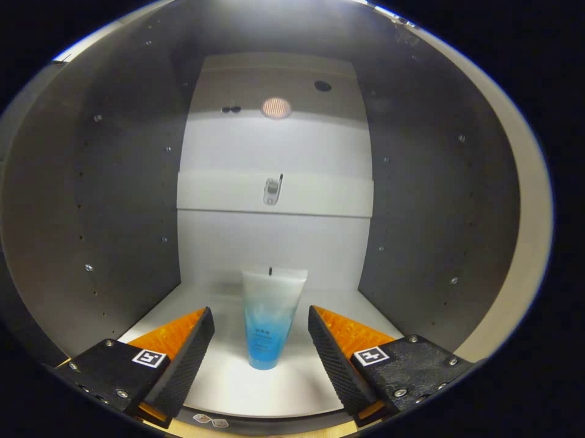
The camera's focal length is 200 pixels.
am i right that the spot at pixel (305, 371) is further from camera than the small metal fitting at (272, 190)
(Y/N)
N

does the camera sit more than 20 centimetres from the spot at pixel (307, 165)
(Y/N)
Y

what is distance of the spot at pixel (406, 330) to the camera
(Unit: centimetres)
Around 18.5 centimetres

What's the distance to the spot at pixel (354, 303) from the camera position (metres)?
Around 0.299 metres

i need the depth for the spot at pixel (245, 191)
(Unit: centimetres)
Around 30.8 centimetres

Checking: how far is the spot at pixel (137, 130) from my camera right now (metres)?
Around 0.161 metres

